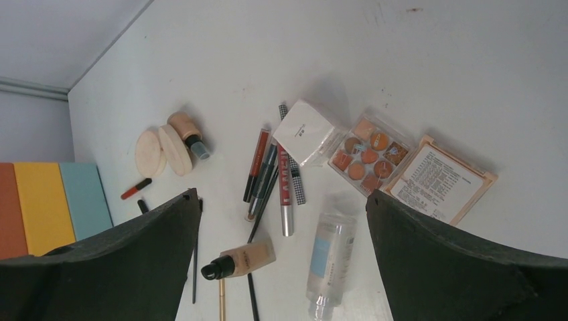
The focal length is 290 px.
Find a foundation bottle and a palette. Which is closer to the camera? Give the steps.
Foundation bottle: pixel (241, 260), depth ≈ 33.5 cm
Palette: pixel (373, 152), depth ≈ 30.2 cm
Comparison: 30.2 < 33.5
Closer: palette
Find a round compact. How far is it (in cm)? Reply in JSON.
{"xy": [149, 154], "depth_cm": 53.5}
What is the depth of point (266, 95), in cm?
39.4
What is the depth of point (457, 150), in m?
0.265
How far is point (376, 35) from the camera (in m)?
0.310
